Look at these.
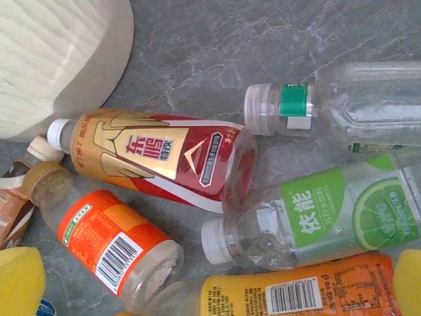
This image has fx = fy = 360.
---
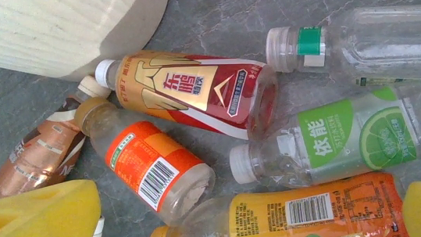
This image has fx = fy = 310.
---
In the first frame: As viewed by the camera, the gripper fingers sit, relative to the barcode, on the right.
